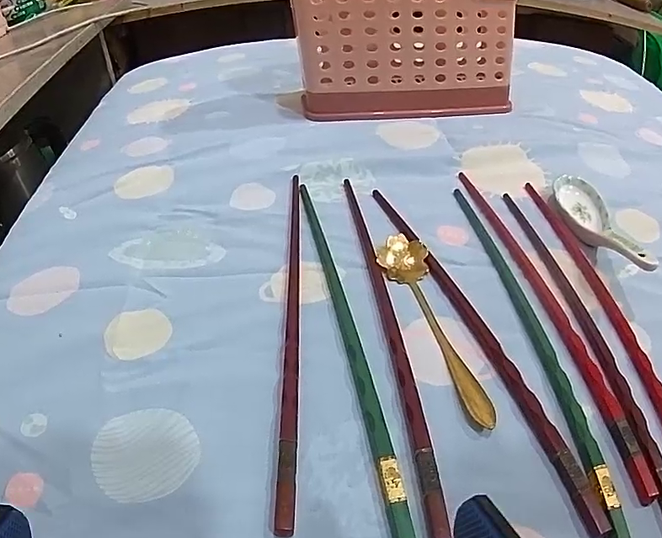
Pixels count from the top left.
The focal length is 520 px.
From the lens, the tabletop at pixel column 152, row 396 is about two hundred eighteen millimetres away.
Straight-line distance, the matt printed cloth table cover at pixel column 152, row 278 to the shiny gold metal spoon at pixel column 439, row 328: one hundred fifty-seven millimetres.
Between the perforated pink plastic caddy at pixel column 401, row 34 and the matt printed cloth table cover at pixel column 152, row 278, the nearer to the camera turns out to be the matt printed cloth table cover.
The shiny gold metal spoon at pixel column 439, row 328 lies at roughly two hundred forty-six millimetres from the camera.
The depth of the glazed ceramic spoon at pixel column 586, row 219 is three hundred eleven millimetres.
